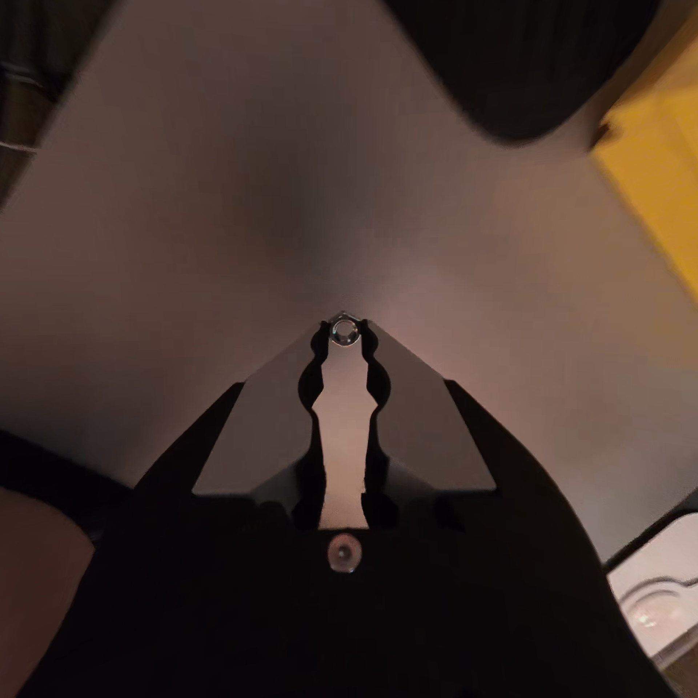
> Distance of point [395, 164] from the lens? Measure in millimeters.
185 millimeters
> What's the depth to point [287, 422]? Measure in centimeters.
8.0 centimeters
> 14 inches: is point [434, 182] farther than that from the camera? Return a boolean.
false
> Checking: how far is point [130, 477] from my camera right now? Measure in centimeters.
22.7 centimeters
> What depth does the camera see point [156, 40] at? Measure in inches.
6.1 inches
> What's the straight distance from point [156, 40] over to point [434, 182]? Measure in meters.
0.171 meters
